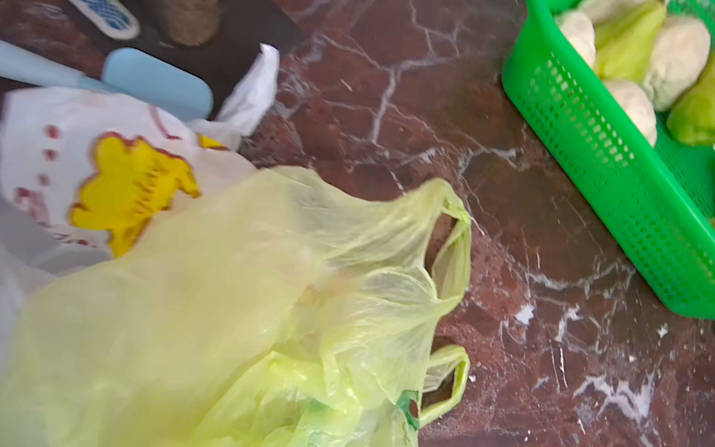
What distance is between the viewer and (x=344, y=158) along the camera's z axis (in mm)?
342

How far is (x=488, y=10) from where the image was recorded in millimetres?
443

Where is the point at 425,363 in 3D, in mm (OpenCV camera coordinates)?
(50, 97, 271)

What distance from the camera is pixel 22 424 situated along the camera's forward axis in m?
0.14

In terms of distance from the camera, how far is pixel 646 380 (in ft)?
1.17

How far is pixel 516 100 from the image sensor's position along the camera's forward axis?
396 millimetres

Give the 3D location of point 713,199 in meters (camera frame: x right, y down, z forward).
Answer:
(0.402, -0.023, 0.444)

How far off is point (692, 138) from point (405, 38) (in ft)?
1.08

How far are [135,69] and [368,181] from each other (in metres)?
0.20

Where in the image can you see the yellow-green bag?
(189, 335)

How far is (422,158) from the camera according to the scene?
36.3 centimetres

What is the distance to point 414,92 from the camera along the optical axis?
0.38 metres

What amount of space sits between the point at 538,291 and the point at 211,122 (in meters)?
0.32

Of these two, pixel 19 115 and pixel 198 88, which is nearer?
pixel 19 115

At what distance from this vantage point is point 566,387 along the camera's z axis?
1.089 ft

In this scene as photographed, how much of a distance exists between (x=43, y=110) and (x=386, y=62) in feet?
0.96

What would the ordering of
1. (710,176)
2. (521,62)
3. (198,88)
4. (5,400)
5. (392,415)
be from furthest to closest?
(710,176)
(521,62)
(198,88)
(392,415)
(5,400)

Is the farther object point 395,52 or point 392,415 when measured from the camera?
point 395,52
